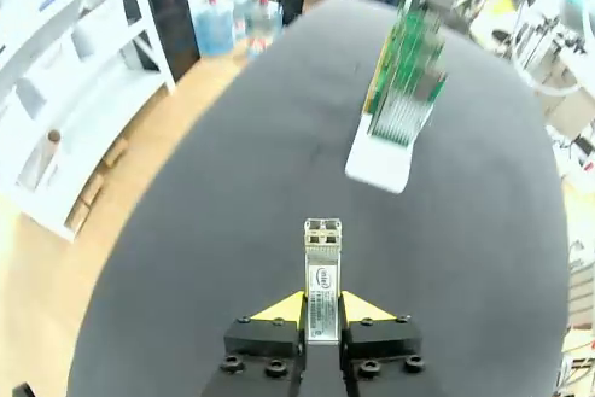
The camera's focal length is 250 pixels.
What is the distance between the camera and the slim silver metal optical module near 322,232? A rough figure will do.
12 cm
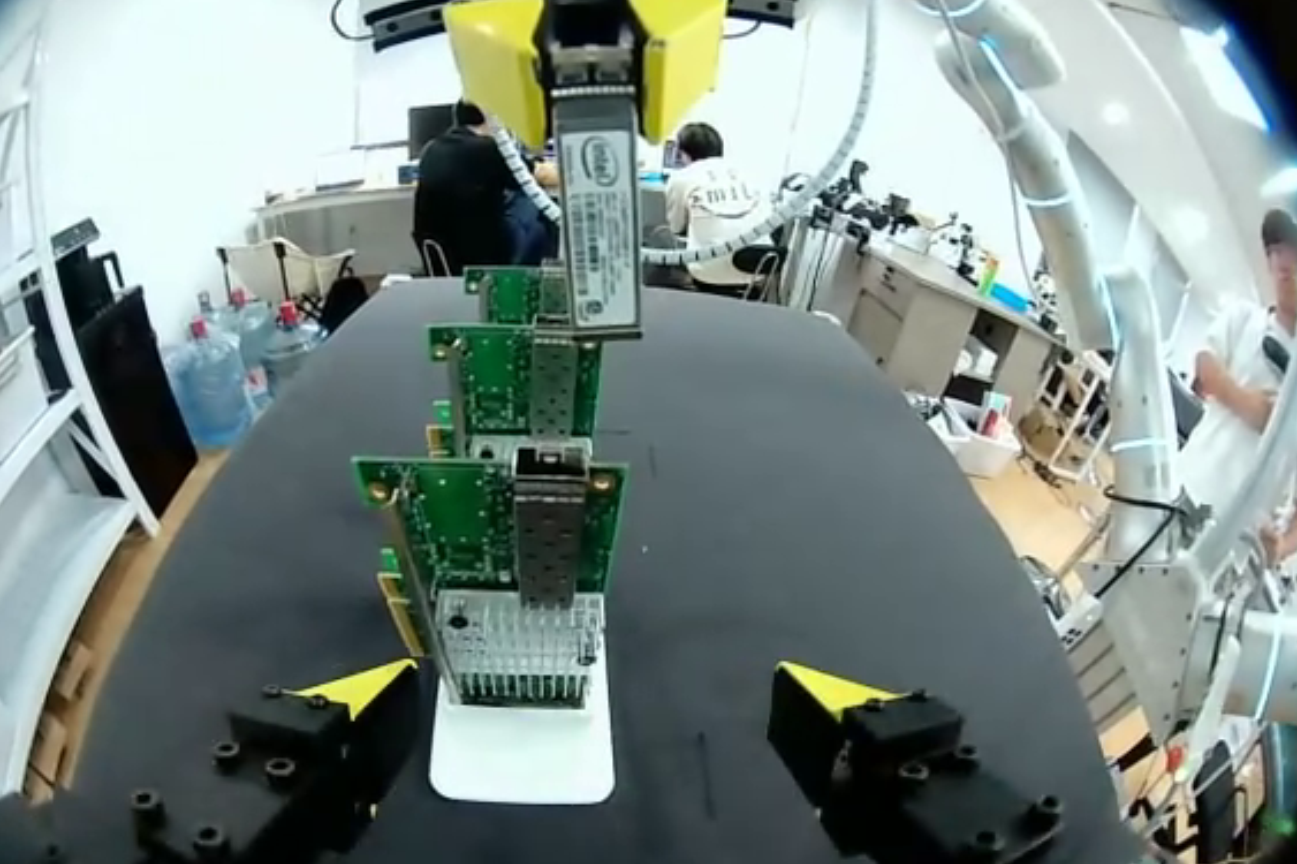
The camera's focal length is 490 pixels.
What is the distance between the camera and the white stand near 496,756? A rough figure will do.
19 cm
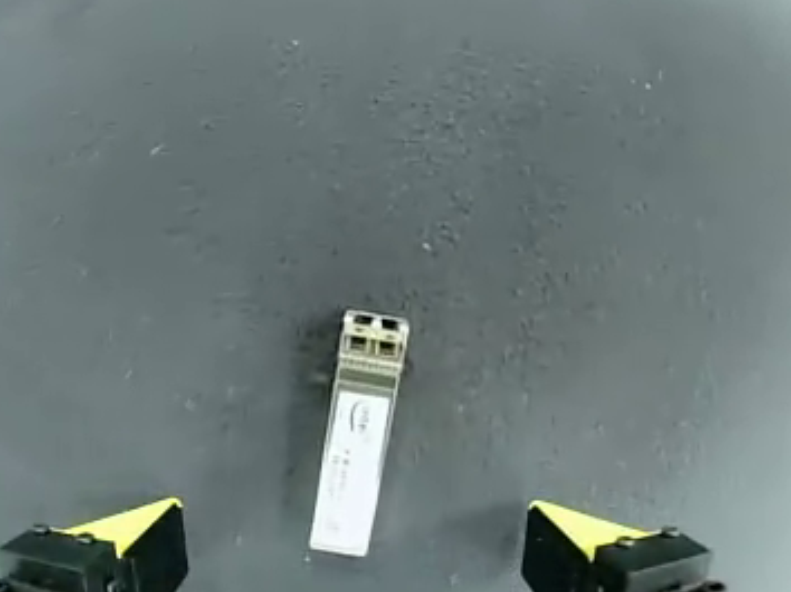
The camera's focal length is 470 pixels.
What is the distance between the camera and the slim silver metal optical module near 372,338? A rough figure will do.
10 cm
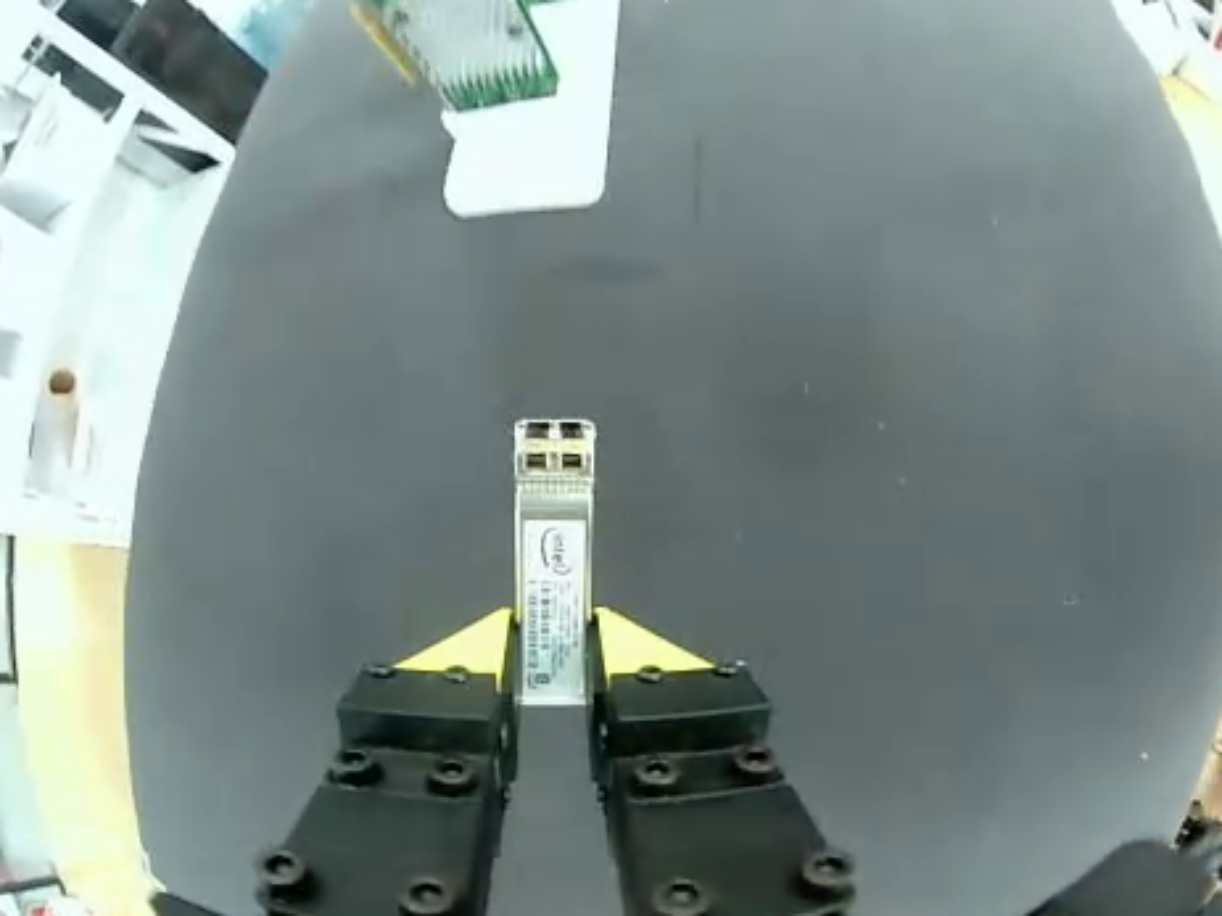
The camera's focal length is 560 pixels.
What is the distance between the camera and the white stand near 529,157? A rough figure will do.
25 cm
